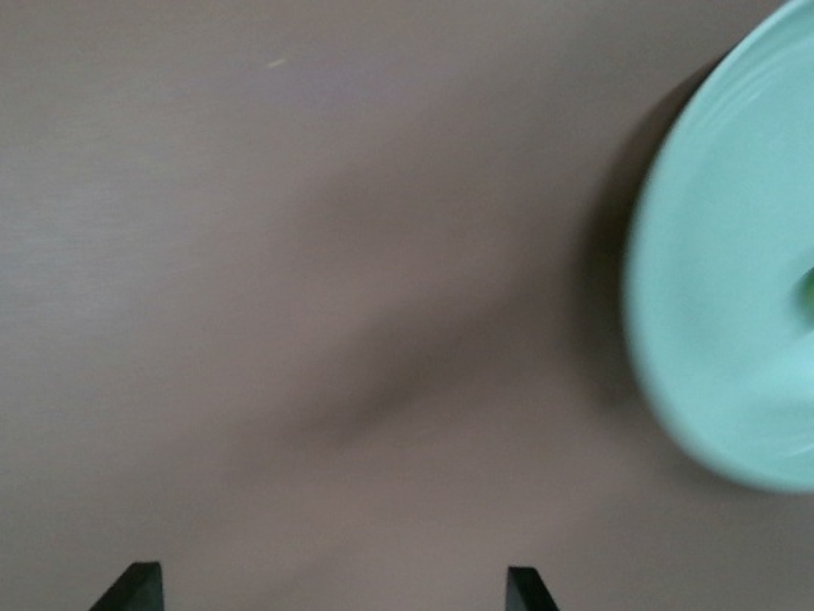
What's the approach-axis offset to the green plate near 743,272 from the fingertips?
The fingertips would draw level with the green plate near 743,272 after a forward move of 84 mm.
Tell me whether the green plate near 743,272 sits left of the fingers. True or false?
False.
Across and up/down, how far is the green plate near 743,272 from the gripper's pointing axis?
To center the green plate near 743,272 on the tool axis, the gripper moves 162 mm right and 89 mm up.
